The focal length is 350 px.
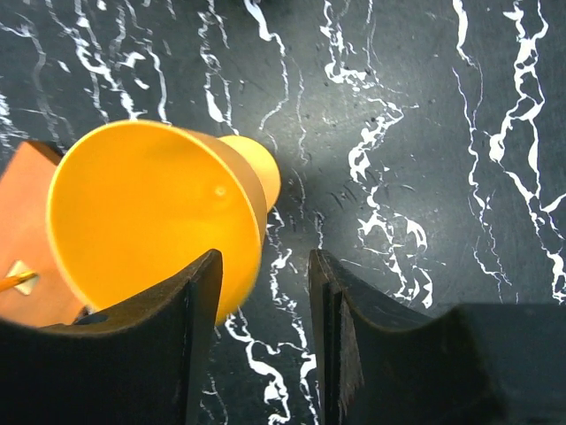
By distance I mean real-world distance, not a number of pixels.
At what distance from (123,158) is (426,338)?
146mm

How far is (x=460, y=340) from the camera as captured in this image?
0.035 metres

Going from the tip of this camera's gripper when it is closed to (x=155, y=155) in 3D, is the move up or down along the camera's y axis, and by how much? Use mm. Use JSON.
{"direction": "up", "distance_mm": 46}

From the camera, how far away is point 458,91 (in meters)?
0.261

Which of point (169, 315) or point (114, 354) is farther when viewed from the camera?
point (169, 315)

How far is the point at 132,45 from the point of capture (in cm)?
27.9

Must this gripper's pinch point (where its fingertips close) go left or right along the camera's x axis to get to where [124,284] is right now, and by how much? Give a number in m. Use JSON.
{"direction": "left", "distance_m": 0.064}

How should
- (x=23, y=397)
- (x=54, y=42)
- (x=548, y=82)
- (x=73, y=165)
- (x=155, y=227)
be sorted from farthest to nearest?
(x=54, y=42) > (x=548, y=82) > (x=155, y=227) > (x=73, y=165) > (x=23, y=397)

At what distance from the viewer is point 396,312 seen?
77mm

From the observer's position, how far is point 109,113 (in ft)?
0.955

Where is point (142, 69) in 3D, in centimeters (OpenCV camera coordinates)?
(-11.5, -11.9, 28.2)

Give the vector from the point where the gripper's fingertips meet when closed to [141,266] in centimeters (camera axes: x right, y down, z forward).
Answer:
(-6.2, 0.8, 2.0)

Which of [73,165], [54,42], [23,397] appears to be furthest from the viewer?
[54,42]

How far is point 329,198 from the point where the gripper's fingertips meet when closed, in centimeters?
14.7

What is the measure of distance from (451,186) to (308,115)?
12.7 cm

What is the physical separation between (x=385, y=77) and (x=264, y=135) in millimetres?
103

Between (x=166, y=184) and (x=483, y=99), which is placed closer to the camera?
(x=166, y=184)

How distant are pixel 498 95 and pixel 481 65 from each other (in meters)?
0.026

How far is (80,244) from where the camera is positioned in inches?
5.72

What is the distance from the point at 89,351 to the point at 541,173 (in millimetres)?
319

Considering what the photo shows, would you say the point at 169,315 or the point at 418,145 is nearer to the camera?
the point at 169,315

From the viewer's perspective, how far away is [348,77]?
26.7 centimetres

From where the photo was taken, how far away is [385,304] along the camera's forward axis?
0.279ft

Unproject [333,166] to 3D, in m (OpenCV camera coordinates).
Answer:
(0.040, -0.040, 0.281)

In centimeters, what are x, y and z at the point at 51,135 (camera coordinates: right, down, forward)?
(-20.2, -7.0, 29.9)

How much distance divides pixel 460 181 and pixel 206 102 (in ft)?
0.697

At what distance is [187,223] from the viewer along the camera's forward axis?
0.198 metres
